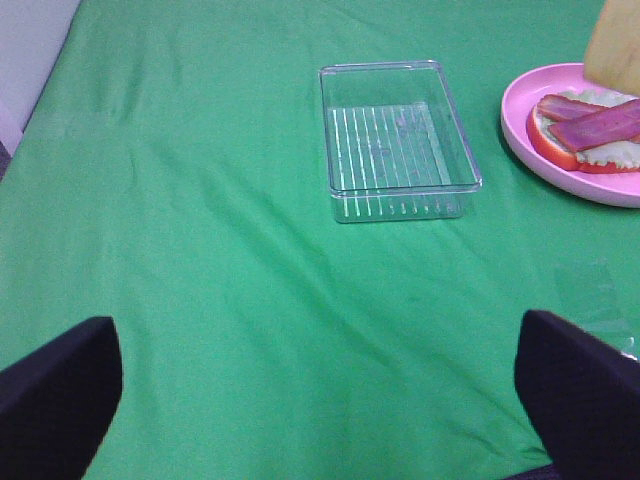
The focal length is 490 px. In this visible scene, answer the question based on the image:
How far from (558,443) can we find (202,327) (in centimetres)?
32.5

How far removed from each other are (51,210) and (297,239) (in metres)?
0.238

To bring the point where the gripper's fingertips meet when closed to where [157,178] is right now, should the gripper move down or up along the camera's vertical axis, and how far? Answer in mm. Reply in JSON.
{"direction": "up", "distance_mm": 72}

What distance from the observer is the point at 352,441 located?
1.114 ft

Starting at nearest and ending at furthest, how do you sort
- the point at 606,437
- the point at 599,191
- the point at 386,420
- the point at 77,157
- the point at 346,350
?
the point at 606,437
the point at 386,420
the point at 346,350
the point at 599,191
the point at 77,157

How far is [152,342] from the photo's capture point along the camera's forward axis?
387 millimetres

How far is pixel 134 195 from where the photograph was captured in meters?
0.485

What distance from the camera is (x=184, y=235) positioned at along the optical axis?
1.487 feet

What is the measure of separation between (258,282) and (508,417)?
0.215 meters

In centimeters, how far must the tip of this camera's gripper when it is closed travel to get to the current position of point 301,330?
27.8

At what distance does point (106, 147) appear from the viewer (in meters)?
0.530

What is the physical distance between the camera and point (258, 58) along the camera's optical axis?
2.086ft

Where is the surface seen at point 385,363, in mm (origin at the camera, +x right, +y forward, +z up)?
(51, 374, -110)

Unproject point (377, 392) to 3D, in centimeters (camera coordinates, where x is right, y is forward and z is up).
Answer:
(4.3, 36.1, -12.7)

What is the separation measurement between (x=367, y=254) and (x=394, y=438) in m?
0.154

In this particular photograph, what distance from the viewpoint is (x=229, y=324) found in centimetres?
39.6

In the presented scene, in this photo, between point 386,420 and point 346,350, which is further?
point 346,350

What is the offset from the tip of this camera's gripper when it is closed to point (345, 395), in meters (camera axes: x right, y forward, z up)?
(0.020, 0.239, -0.097)

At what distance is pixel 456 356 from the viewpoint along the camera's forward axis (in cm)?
37.7

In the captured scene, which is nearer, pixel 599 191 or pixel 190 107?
pixel 599 191

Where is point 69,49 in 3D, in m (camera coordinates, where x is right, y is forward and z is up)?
(-0.325, 0.651, 0.220)

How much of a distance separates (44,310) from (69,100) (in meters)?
0.285

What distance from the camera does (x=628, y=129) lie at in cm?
49.4

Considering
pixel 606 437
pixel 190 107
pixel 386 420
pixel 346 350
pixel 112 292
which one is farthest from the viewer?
pixel 190 107

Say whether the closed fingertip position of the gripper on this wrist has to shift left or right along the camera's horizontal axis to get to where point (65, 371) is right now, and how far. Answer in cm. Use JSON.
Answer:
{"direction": "left", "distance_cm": 4.8}

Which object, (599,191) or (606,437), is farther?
(599,191)

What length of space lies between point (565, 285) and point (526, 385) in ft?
1.116
